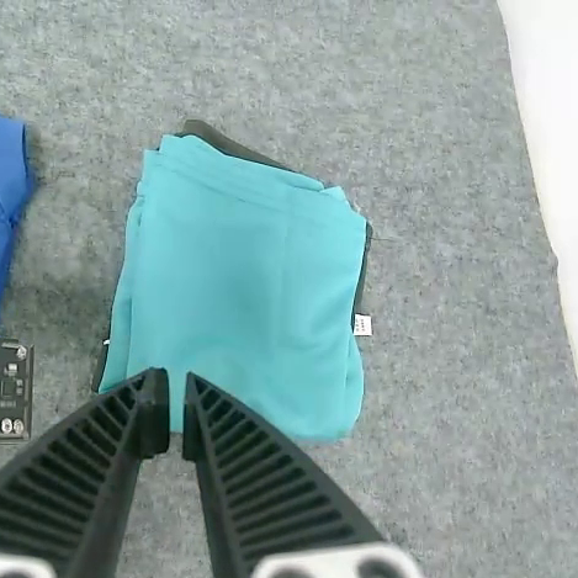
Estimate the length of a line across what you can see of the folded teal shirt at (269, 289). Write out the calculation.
True span ≈ 14.7 cm
Opposite edges: (122, 266), (358, 303)
Span in pixels = √((358 − 122)² + (303 − 266)²) = 239 px
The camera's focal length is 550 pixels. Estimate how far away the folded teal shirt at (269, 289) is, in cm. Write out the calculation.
Distance from the camera = focal length × true span ÷ span in pixels = 550 × 14.7 ÷ 239 = 33.8 cm
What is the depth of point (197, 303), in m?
0.32
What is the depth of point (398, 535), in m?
0.37
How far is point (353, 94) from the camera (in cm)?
44.1
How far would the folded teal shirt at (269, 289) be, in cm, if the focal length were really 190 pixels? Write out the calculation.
Distance from the camera = focal length × true span ÷ span in pixels = 190 × 14.7 ÷ 239 = 11.7 cm
